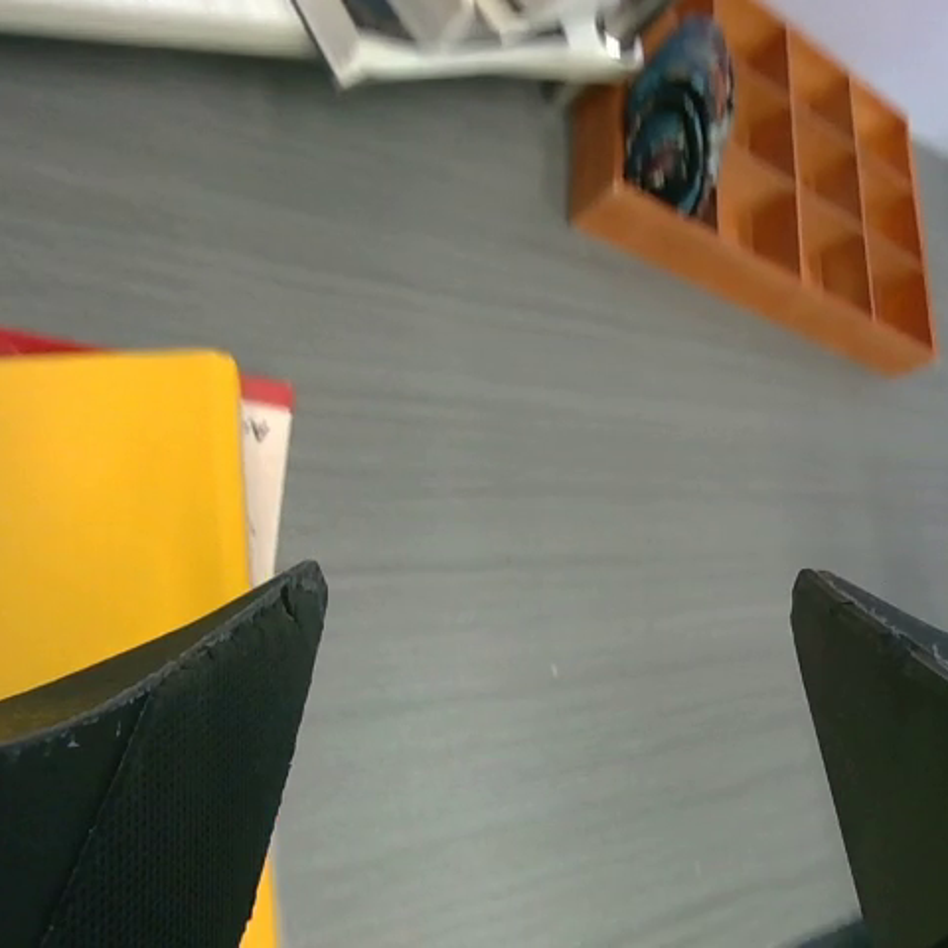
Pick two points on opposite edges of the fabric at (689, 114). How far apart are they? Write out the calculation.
Real span ≈ 6.3 cm
Endpoints: (629, 100), (729, 124)
Apparent span = sqrt((729 - 629)^2 + (124 - 100)^2) = 103 px
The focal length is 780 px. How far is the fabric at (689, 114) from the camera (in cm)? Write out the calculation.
Distance from the camera = focal length * real span / apparent span = 780 * 6.3 / 103 = 47.7 cm
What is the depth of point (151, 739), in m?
0.084
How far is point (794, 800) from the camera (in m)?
0.492
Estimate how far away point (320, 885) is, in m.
0.320
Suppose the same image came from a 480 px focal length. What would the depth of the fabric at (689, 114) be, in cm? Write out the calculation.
Distance from the camera = focal length * real span / apparent span = 480 * 6.3 / 103 = 29.4 cm
